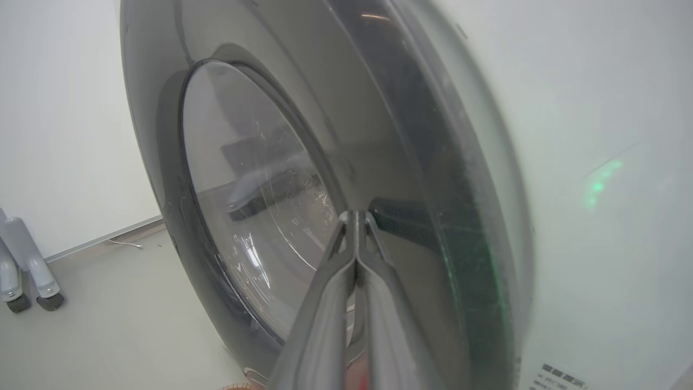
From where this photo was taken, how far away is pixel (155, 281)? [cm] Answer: 74.9 cm
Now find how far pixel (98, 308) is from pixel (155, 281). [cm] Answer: 13.6 cm
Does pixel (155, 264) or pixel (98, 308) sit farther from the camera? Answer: pixel (155, 264)
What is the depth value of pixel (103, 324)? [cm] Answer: 62.0 cm
